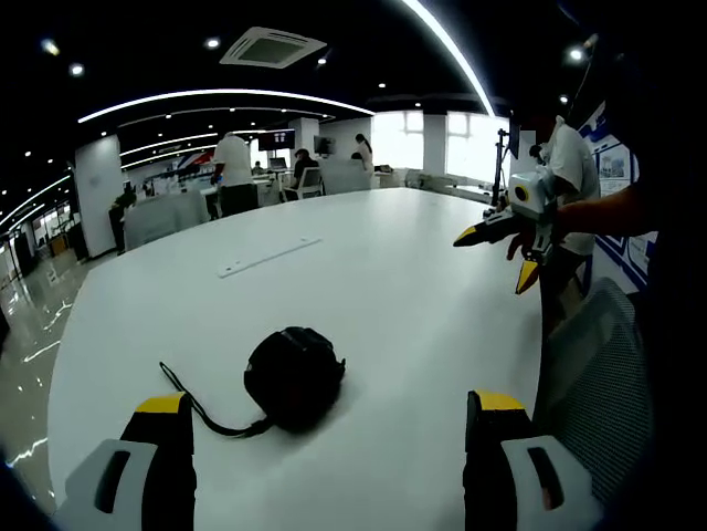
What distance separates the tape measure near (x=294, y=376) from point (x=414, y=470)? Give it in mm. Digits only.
139
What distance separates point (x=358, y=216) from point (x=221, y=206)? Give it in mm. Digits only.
2581
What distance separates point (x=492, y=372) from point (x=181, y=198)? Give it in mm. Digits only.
1328
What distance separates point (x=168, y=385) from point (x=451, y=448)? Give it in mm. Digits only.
325
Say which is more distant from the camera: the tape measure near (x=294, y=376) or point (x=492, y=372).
point (x=492, y=372)
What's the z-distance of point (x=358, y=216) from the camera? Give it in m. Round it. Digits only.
0.90
